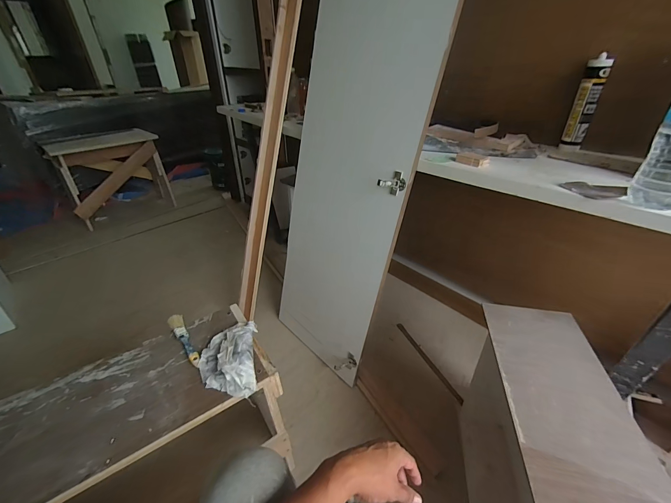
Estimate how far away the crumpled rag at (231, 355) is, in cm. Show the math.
Edges: (240, 323), (240, 398)
True span parallel to the image plane ~ 15.9 cm
Apparent span = 398 - 323 = 75 px
Focal length ~ 300 px
Depth = focal length * true span / apparent span = 300 * 15.9 / 75 = 63.6 cm
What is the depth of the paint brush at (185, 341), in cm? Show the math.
Edges: (173, 315), (196, 367)
True span parallel to the image plane ~ 13.0 cm
Apparent span = sqrt((196 - 173)**2 + (367 - 315)**2) = 57 px
Depth = focal length * true span / apparent span = 300 * 13.0 / 57 = 68.4 cm
